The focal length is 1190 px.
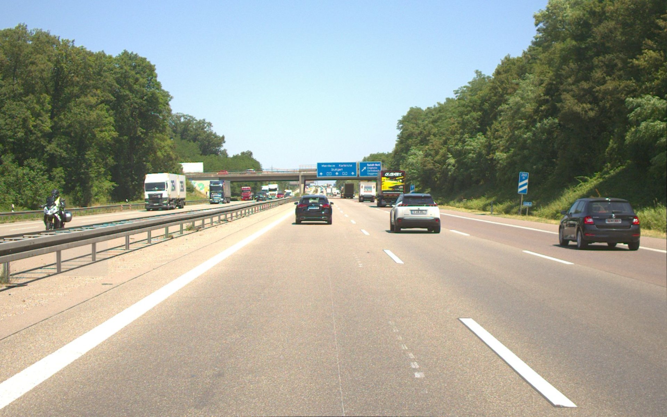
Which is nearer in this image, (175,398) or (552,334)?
(175,398)

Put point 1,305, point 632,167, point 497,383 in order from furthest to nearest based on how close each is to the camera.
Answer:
point 632,167 → point 1,305 → point 497,383

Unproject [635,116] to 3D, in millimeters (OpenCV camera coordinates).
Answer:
(17488, -5017, 68424)

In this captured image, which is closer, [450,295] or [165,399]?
[165,399]

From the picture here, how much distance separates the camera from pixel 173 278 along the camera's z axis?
20.3m

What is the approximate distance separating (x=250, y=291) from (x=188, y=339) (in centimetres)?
577

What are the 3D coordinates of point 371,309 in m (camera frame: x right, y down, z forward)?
(0.53, 1.36, 15.55)

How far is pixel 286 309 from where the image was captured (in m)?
15.4

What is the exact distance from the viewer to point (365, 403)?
8746mm

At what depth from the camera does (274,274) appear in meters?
21.7

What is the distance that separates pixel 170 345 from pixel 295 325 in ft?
7.13

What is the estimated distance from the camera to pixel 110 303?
52.8 ft

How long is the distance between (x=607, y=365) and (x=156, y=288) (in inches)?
366

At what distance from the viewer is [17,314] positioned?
14513 millimetres

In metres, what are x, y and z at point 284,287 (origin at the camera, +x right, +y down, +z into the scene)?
(-0.75, 1.32, 18.97)

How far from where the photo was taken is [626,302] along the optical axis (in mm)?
16928

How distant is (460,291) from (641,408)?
9819 mm

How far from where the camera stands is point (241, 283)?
19.7 meters

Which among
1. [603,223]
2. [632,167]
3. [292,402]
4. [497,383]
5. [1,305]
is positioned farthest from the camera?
[632,167]

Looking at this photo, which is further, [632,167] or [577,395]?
[632,167]

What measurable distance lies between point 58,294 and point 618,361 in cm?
912

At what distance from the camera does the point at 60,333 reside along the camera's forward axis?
1279 cm

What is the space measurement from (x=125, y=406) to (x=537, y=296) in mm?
10325
